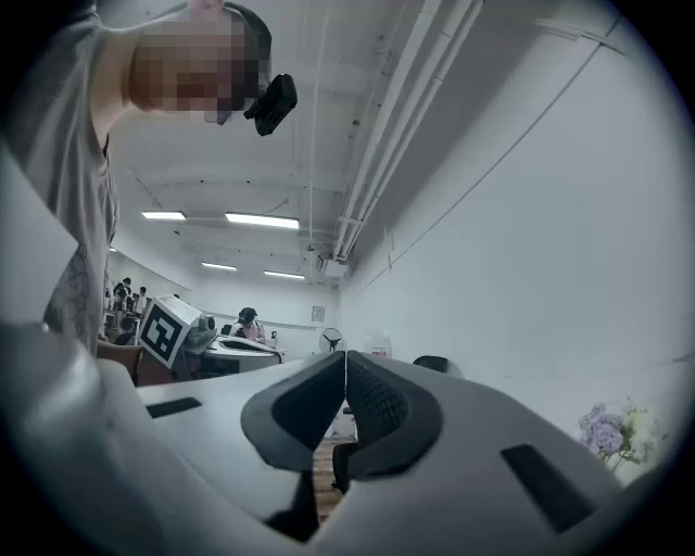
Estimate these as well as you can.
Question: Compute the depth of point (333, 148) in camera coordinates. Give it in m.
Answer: Maybe 2.095 meters.

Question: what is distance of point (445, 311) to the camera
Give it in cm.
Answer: 103.4 centimeters, roughly.

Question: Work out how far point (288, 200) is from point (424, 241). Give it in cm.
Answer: Best guess: 264.9 centimeters.

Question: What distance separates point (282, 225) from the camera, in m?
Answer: Close to 2.412 meters.

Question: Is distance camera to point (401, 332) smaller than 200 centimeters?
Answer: Yep

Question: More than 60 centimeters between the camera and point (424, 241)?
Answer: Yep

